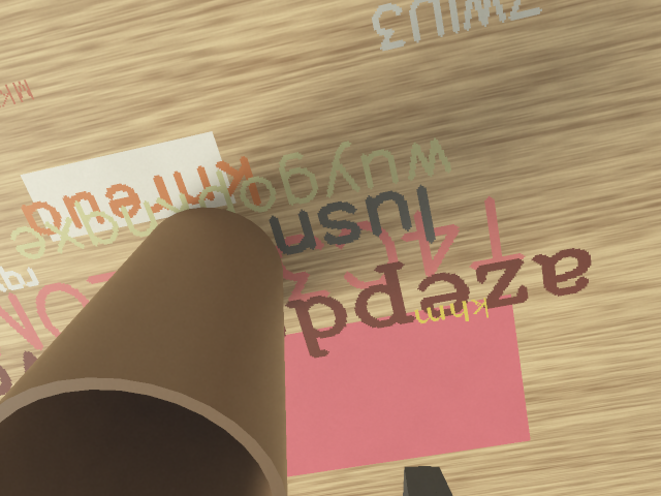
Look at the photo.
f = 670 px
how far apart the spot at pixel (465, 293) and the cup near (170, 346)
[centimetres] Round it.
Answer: 12 centimetres
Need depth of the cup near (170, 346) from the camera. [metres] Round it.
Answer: 0.14 metres
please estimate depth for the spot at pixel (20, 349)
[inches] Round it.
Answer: 10 inches
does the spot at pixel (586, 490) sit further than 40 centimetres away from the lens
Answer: No
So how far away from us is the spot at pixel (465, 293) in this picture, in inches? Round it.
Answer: 9 inches
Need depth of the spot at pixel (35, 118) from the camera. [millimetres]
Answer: 212 millimetres
